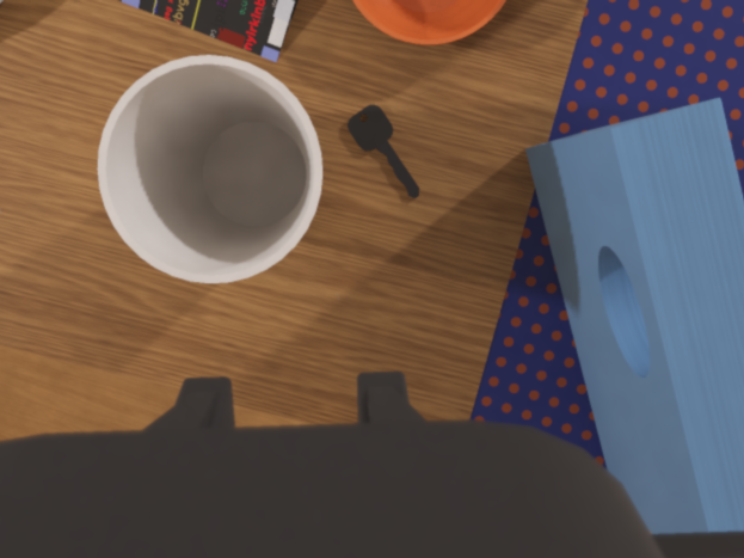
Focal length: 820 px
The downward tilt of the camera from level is 83°.
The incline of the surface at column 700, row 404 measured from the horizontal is 0°.
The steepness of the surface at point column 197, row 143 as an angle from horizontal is 83°.
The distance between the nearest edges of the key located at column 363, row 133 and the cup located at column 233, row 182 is 0.02 metres.
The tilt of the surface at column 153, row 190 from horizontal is 84°.
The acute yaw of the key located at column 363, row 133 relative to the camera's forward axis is 38°.
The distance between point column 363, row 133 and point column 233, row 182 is 0.07 metres.
